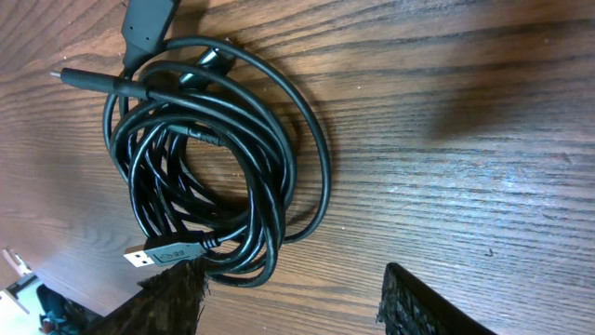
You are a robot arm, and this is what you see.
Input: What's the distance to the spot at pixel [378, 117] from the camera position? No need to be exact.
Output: Its depth is about 11 centimetres.
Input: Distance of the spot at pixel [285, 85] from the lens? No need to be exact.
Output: The depth is 12 centimetres.
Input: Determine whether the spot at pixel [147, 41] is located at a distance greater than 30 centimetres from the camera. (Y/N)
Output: N
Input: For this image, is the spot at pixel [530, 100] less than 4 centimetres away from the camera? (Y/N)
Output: N
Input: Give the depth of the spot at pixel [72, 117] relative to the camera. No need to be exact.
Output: The spot at pixel [72, 117] sits about 22 centimetres away.
